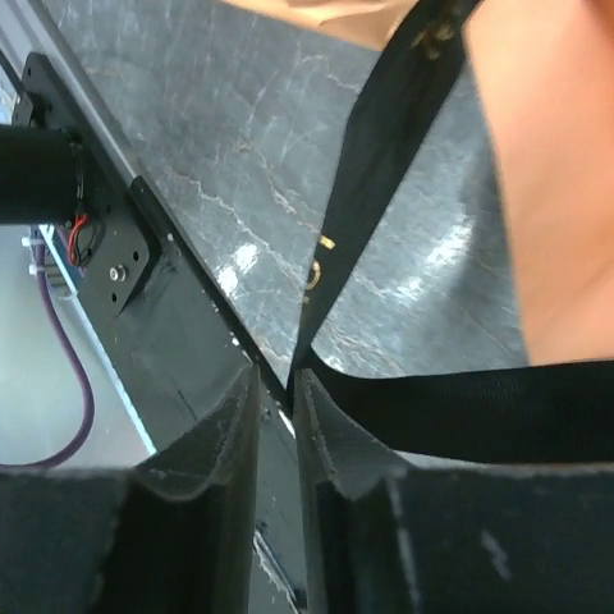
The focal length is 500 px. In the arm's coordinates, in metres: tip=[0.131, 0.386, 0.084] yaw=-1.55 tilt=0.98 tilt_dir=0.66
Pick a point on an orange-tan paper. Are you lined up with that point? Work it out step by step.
Orange-tan paper: pixel (365, 22)
Where the gripper would land if lowered straight down: (398, 340)
Offset right in the image ≈ -0.006 m
Offset up in the image ≈ 0.118 m
Image right, in the arm's axes = (cos(yaw), sin(yaw)) = (cos(-1.55), sin(-1.55)) = (0.021, -1.000)
Image up, in the arm's axes = (-sin(yaw), cos(yaw)) = (1.000, 0.021)
Move = offset right × image right + offset up × image up = -0.006 × (0.021, -1.000) + 0.118 × (1.000, 0.021) = (0.118, 0.008) m
Target = tip + move = (0.131, 0.386) + (0.118, 0.008) = (0.249, 0.394) m
Length of the move = √(0.118² + 0.008²) = 0.118 m
Lined up (within 0.02 m)? 0.118 ≥ 0.02, so no
